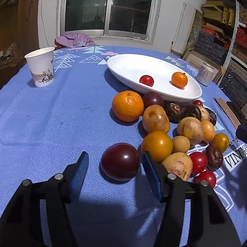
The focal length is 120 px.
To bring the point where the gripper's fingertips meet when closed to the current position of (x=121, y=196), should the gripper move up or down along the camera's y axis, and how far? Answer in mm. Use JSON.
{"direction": "down", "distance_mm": 38}

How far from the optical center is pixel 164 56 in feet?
1.842

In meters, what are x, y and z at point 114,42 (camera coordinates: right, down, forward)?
(-0.092, -0.965, 1.142)

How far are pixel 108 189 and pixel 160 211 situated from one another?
0.063 metres

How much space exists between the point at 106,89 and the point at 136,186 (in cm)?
18.7

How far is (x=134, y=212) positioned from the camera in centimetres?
9.3

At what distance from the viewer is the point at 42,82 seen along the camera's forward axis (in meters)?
0.208

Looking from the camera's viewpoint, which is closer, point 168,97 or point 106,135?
point 106,135

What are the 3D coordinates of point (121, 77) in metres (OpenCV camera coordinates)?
(-0.002, -0.084, 0.205)

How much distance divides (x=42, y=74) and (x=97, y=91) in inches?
5.34

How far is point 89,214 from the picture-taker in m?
0.085

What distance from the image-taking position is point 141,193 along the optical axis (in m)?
0.109

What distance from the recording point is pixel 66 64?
0.311 meters

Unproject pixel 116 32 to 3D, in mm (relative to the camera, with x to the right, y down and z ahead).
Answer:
(-60, -1129, 1120)

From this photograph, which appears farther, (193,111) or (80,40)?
(80,40)

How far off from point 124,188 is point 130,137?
0.228 feet

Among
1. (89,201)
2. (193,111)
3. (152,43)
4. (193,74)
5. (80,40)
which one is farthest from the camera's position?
(152,43)

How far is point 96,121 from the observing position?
167 millimetres

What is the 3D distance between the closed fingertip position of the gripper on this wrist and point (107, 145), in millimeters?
21

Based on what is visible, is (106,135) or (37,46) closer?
(106,135)

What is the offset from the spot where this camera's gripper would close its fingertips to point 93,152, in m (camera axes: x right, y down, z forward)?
(-0.026, -0.002, 0.005)

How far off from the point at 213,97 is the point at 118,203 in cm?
44.2

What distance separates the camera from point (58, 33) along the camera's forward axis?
2.895 ft

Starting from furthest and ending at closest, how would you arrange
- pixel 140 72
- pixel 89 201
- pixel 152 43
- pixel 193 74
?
pixel 152 43 → pixel 193 74 → pixel 140 72 → pixel 89 201

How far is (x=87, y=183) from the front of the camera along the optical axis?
106mm

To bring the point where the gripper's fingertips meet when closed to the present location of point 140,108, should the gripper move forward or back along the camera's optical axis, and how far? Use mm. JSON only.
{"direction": "forward", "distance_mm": 32}

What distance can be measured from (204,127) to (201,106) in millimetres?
65
